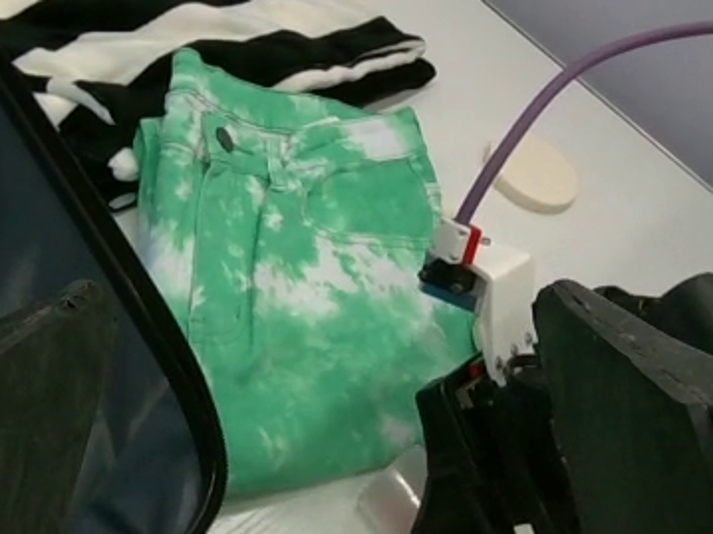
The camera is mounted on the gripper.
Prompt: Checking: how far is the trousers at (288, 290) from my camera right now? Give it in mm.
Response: The camera is 489 mm from the trousers at (288, 290).

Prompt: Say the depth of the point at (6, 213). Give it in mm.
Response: Depth: 416 mm.

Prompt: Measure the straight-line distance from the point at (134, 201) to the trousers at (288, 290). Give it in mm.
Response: Just about 123 mm.

